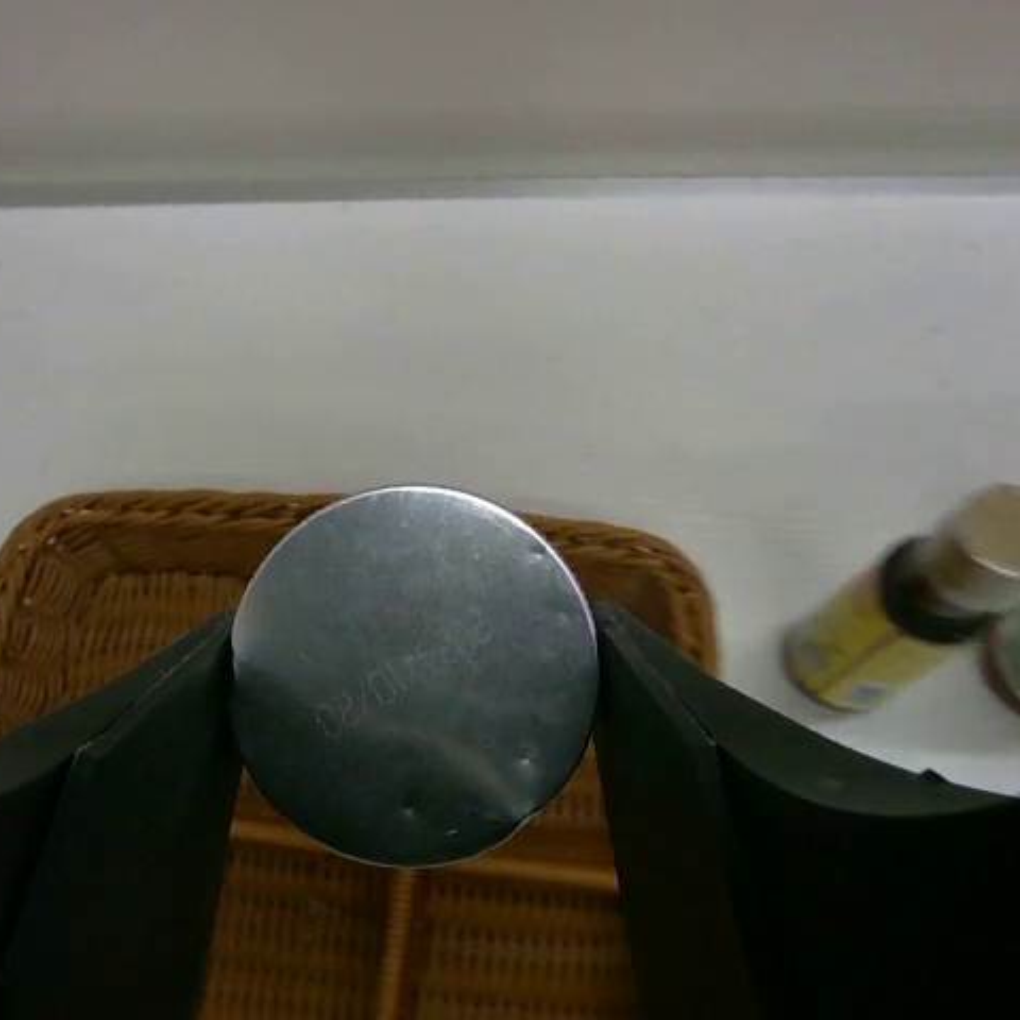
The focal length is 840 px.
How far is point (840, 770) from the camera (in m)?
0.074
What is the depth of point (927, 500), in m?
0.381
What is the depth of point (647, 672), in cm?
10.7
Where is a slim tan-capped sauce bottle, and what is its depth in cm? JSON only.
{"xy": [946, 583], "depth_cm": 23.3}
